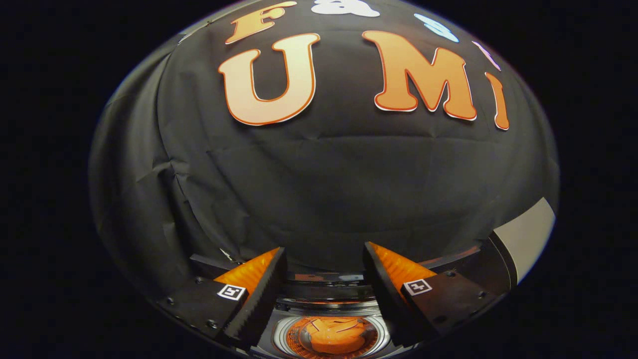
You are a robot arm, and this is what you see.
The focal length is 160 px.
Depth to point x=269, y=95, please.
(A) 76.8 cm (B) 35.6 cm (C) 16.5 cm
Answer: (B) 35.6 cm
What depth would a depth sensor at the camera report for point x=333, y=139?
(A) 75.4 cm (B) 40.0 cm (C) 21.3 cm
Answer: (B) 40.0 cm
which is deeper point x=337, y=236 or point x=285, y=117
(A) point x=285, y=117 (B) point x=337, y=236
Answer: (B) point x=337, y=236
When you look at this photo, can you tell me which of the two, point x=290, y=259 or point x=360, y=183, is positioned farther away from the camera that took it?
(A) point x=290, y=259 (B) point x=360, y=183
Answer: (A) point x=290, y=259
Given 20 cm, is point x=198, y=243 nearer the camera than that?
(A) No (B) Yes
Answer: (A) No
